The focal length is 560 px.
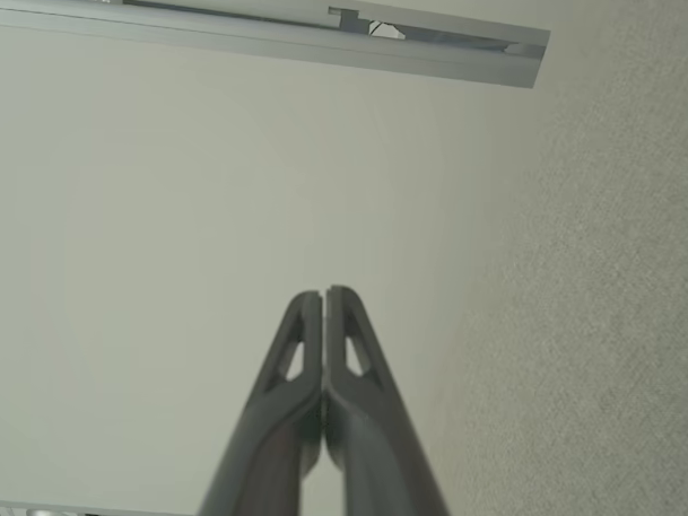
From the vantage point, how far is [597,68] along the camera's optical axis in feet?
0.945

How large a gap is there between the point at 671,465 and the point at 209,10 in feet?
2.063

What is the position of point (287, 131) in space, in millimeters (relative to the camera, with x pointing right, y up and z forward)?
(-73, 163, 711)

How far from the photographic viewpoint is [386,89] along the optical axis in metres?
0.684

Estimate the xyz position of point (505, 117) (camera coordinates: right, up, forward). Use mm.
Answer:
(203, 177, 706)

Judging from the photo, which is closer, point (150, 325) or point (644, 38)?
point (644, 38)

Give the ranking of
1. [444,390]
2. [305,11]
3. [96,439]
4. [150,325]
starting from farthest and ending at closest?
[96,439] → [150,325] → [305,11] → [444,390]

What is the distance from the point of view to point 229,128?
2.312ft

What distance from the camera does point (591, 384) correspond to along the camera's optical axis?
25.5 cm

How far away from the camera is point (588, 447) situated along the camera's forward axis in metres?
0.252

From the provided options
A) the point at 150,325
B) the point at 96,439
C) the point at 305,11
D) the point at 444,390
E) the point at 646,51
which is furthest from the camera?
the point at 96,439

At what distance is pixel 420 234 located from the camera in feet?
2.630

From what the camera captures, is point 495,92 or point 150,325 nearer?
point 495,92

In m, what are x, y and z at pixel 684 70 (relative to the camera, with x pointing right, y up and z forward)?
(0.132, 0.073, 0.218)

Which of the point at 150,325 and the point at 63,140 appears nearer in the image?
the point at 63,140

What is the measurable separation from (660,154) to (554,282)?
0.311 ft

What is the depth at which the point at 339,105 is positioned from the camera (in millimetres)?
694

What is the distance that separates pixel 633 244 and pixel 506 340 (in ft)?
0.444

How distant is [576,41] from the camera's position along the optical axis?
32.0 centimetres

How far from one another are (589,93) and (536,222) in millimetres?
80

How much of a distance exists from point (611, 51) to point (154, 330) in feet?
2.531

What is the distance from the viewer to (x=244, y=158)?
72.7cm

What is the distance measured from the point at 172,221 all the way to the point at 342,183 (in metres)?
0.246
